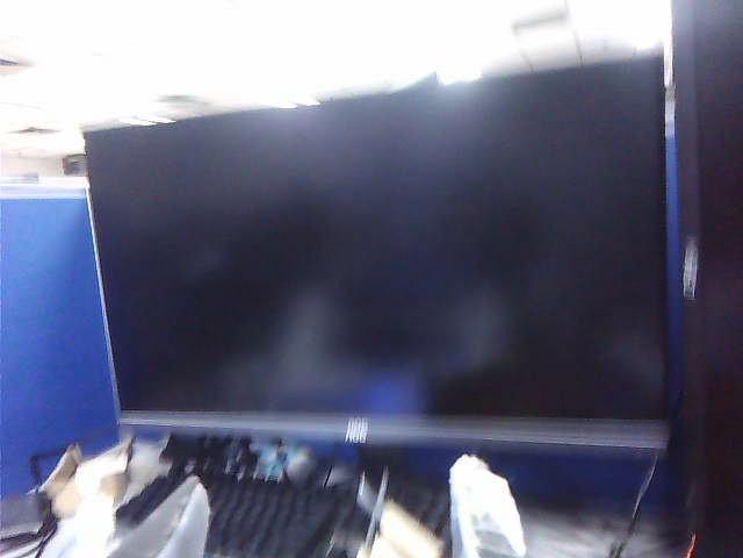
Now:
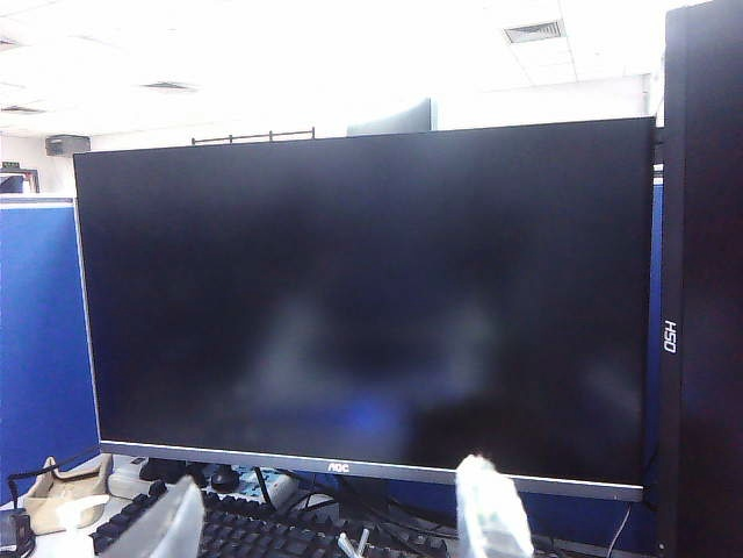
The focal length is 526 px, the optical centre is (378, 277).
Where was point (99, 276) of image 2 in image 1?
[112, 255]
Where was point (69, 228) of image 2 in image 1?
[82, 219]
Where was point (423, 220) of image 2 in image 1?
[431, 179]
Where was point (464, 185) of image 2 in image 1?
[472, 141]
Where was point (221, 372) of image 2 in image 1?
[235, 345]
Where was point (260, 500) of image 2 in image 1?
[278, 479]
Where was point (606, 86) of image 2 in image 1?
hidden
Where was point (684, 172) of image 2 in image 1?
[696, 109]
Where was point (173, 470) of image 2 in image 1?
[192, 451]
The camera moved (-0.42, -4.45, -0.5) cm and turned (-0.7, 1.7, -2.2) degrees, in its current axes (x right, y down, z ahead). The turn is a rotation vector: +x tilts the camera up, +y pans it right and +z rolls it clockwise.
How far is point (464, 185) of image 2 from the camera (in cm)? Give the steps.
Match in image 1: (472, 141)
Lens distortion: small
Corrected for the turn = (472, 141) rotated by (0.7, -1.7, 2.2) degrees = (462, 138)
Parallax in y = 138 - 185 = -47 px
Pixels from centre = 138 - 277 = -139 px
Depth = (focal length * move down - pixels from centre * move ahead) / parallax = (526 * (-4.45) - (-139) * (-0.5)) / (-47) = (-2340.7 - 69.5) / (-47) = -2410.2 / (-47) = 51.3 cm
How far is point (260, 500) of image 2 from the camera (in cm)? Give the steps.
Match in image 1: (278, 479)
Lens distortion: small
Corrected for the turn = (278, 479) rotated by (0.7, -1.7, 2.2) degrees = (255, 469)
Parallax in y = 469 - 500 = -31 px
Pixels from centre = 469 - 277 = 192 px
Depth = (focal length * move down - pixels from centre * move ahead) / parallax = (526 * (-4.45) - 192 * (-0.5)) / (-31) = (-2340.7 - (-96)) / (-31) = -2244.7 / (-31) = 72.4 cm
